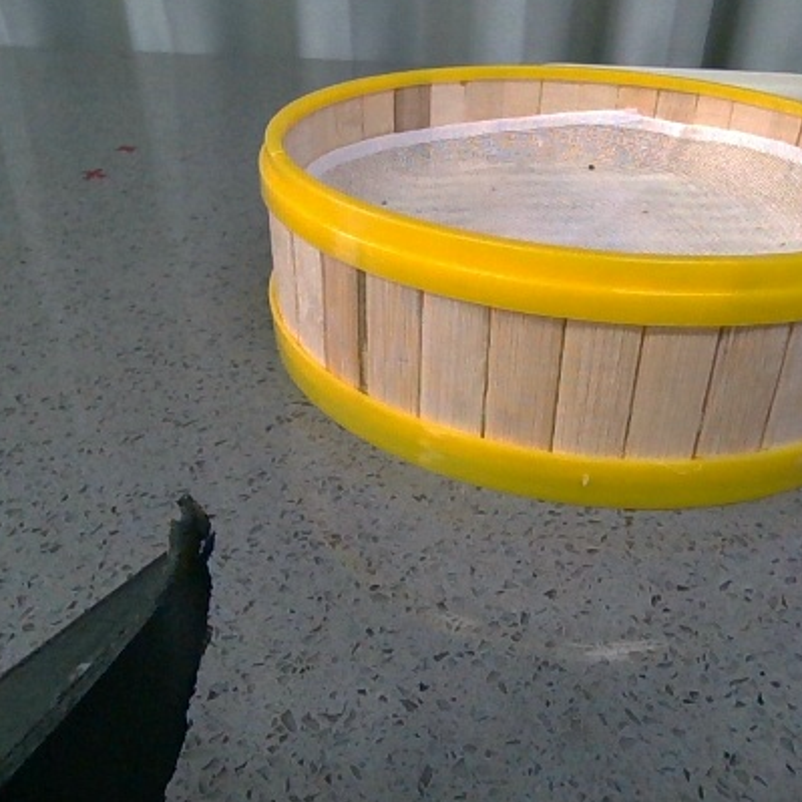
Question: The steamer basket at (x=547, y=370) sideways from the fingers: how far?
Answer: 1.1 centimetres right.

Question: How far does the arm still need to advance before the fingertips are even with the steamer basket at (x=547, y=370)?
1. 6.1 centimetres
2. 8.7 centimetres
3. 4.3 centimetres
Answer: 2

